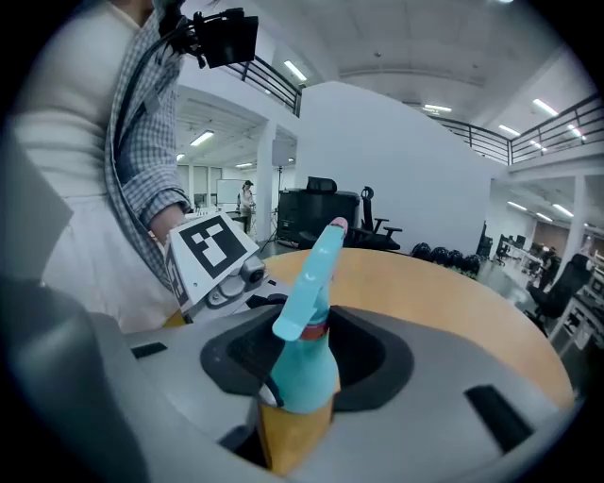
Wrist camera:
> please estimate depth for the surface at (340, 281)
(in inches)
15.2 in
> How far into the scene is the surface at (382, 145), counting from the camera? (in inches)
75.5 in
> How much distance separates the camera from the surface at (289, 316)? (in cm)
7.7 cm
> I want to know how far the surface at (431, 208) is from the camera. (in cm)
183.9 cm
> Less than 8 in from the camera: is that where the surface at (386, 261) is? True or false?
false
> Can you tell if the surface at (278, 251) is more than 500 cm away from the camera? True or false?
false
